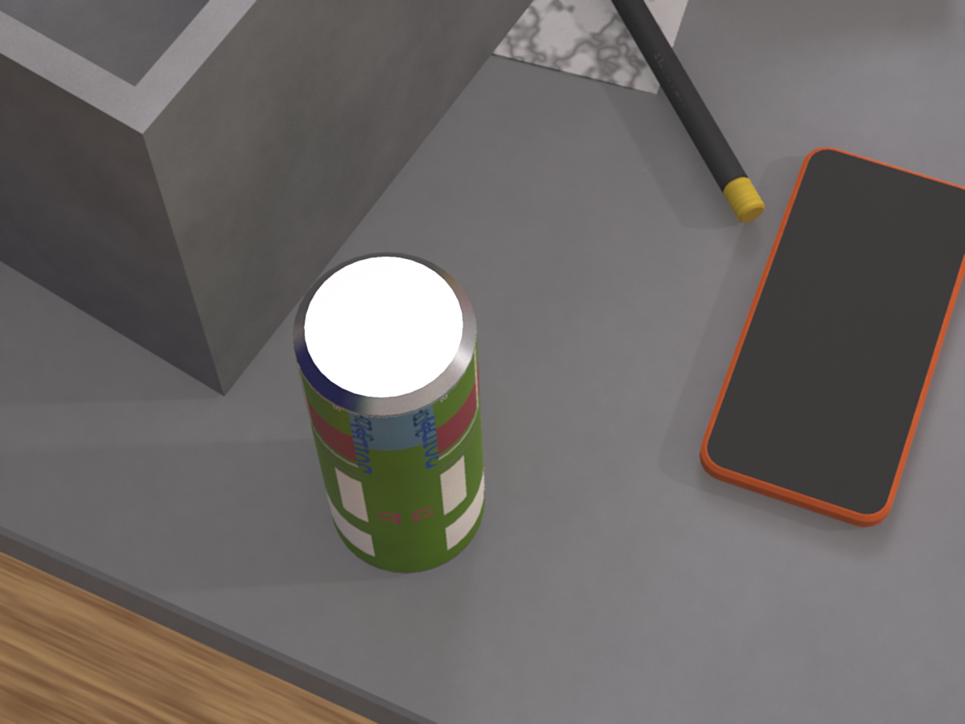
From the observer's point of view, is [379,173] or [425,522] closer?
[425,522]

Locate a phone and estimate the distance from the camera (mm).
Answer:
(841, 339), 712 mm

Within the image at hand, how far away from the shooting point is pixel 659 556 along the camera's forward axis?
68.6cm

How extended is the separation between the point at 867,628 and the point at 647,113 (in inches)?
8.51

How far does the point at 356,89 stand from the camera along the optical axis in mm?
680

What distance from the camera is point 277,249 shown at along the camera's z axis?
690 millimetres

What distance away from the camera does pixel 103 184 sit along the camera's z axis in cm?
61.3

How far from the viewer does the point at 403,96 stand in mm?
720

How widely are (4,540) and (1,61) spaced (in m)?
0.195

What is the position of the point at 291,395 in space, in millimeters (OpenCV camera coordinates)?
(-68, 12, 716)

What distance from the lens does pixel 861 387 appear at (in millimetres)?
704

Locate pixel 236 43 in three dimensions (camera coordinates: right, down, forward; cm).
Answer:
(-7.2, -9.3, 58.5)

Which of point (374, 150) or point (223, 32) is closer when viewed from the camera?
point (223, 32)

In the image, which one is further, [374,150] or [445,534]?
[374,150]

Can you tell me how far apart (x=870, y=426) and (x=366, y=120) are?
8.06 inches

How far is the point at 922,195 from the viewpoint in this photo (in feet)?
2.421

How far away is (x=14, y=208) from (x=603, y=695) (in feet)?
0.844

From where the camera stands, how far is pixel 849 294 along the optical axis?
72.0 cm
